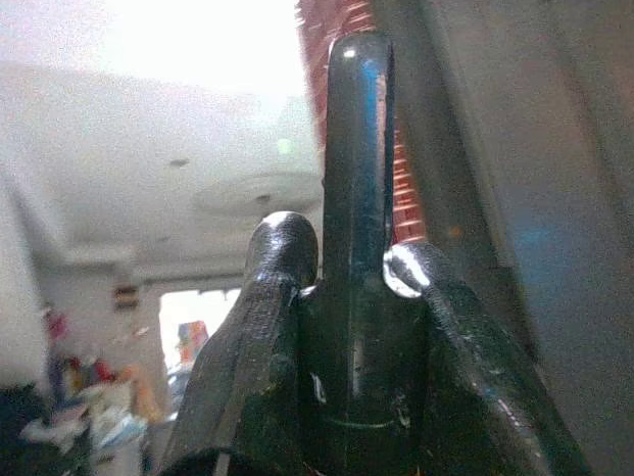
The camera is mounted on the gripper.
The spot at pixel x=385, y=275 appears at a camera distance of 3 inches.
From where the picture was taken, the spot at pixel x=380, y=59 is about 3 inches away.
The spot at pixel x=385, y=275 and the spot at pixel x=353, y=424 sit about 1 inch from each other.
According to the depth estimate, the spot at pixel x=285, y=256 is 3 inches from the camera.
